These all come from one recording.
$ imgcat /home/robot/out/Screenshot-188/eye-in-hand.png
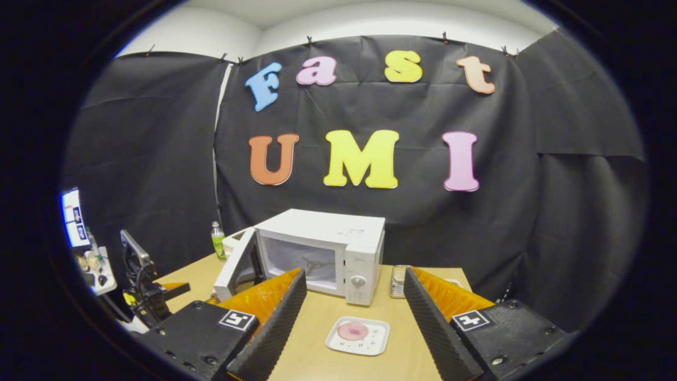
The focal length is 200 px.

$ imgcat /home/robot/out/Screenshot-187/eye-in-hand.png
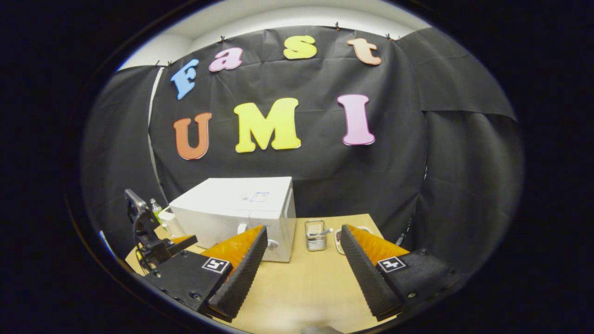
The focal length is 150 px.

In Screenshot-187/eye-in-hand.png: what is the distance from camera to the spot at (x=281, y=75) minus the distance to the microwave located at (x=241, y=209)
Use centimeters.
28.9

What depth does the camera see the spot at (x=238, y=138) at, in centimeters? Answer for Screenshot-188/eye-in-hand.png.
109.6

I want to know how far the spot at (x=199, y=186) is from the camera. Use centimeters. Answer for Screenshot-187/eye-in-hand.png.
56.6

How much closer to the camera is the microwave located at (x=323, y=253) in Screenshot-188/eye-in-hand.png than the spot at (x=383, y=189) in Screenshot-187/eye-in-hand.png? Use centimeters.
13.8

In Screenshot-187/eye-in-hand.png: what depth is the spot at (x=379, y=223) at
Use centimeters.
83.8

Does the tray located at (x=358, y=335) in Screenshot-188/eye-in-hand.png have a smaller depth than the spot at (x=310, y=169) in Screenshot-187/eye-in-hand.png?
Yep.

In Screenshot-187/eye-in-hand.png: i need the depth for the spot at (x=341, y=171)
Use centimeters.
77.0

